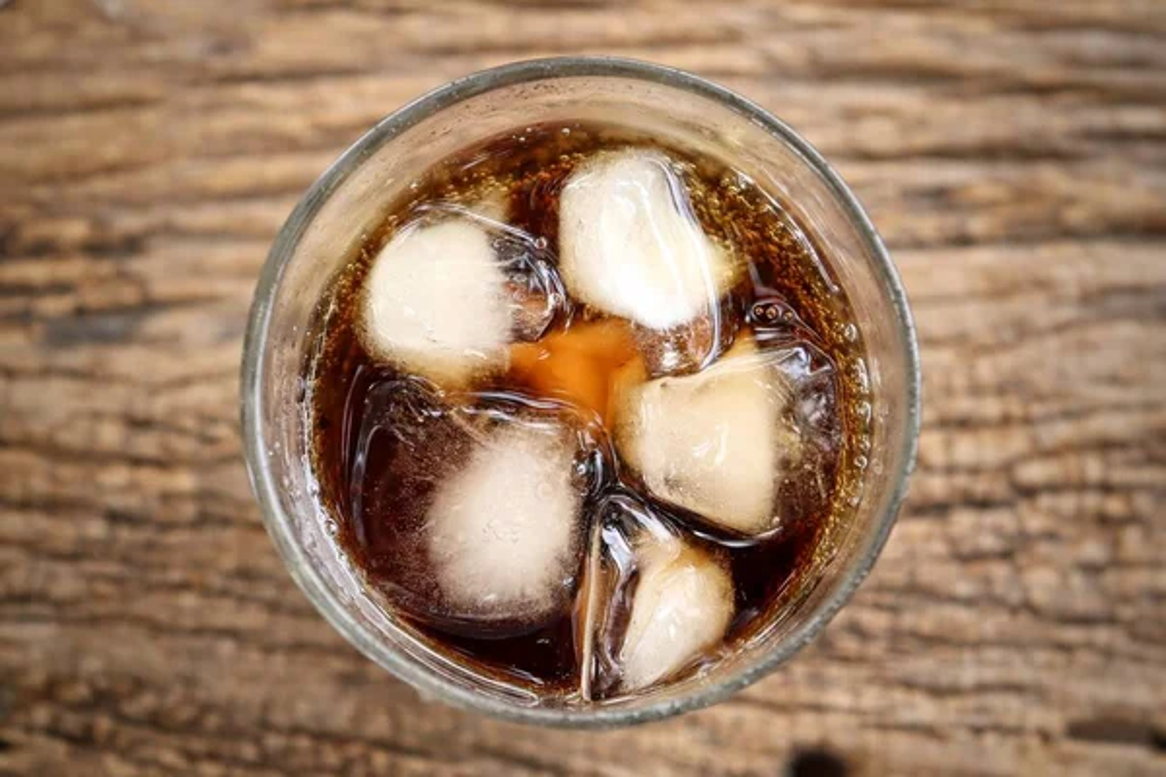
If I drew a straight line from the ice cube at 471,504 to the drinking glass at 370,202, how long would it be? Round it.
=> ~4 centimeters
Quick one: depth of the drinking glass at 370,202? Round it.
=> ~23 centimeters
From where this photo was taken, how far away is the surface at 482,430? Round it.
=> ~23 centimeters
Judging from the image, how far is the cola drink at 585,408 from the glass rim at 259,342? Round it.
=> ~4 centimeters
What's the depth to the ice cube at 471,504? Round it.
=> ~23 centimeters
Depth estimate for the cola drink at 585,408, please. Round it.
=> ~23 centimeters
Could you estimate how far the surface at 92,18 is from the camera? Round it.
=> ~28 centimeters
